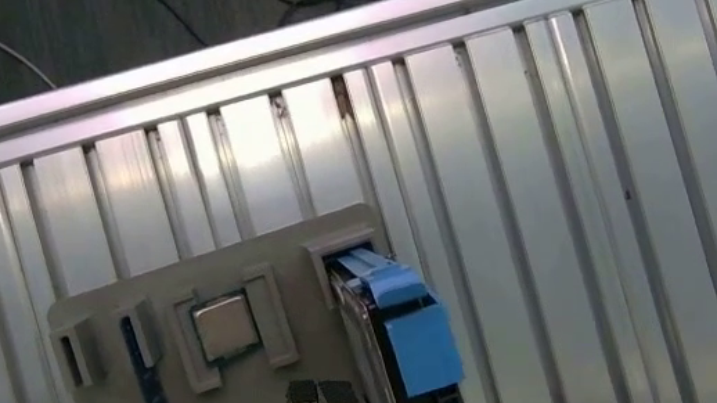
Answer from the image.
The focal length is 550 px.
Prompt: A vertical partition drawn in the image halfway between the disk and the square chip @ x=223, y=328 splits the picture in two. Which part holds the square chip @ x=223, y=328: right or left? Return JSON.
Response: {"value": "left"}

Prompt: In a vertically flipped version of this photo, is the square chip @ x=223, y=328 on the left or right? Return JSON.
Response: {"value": "left"}

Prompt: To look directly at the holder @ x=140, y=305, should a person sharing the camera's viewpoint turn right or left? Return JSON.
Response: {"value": "left"}

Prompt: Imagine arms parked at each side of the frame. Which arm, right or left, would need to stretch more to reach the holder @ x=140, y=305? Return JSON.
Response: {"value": "right"}

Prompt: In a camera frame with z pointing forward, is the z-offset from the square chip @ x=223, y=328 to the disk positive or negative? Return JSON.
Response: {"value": "negative"}

